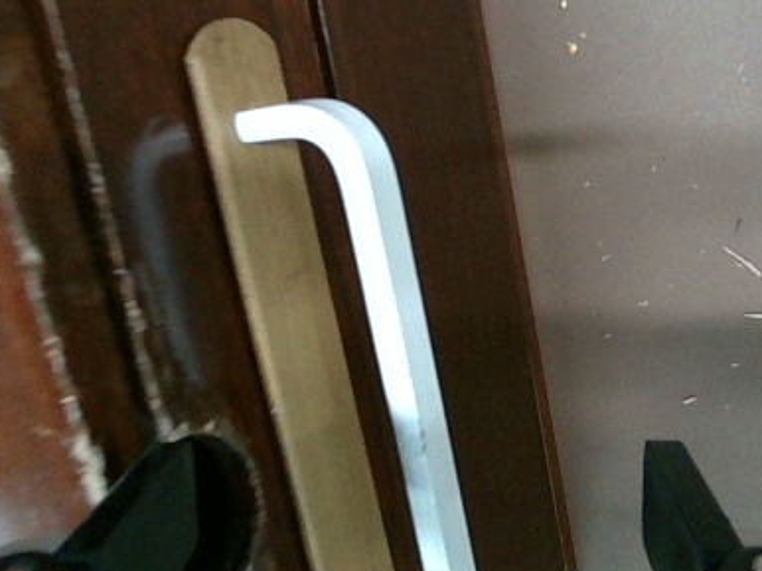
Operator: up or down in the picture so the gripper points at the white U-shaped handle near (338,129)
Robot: It's up.
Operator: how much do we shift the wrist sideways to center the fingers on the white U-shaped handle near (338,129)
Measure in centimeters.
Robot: Close to 1.6 cm to the left.
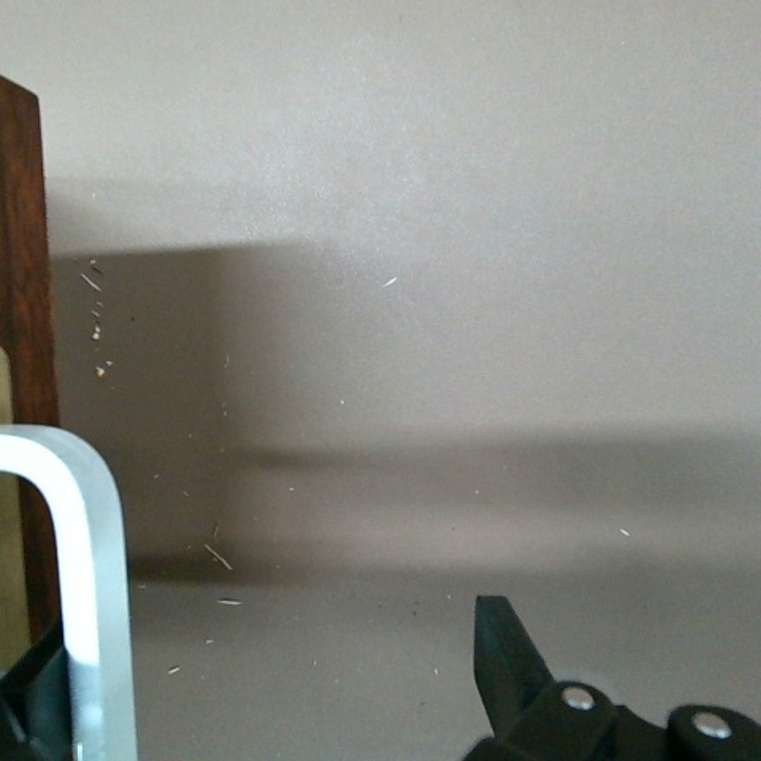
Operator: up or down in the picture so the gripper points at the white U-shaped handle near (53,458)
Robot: It's up.
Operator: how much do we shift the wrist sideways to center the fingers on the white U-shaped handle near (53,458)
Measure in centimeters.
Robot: Close to 4.4 cm to the left.
